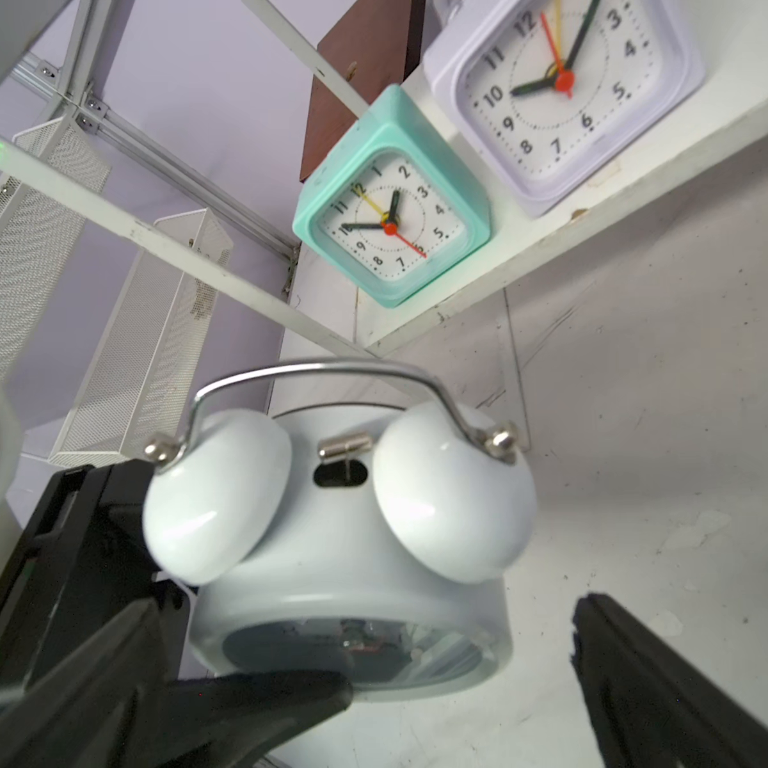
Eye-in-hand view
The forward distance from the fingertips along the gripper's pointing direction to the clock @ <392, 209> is 117 millimeters.
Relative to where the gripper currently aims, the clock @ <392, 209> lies 9 millimeters right and 66 millimeters up.
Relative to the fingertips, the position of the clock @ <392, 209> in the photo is higher.
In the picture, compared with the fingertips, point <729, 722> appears lower.
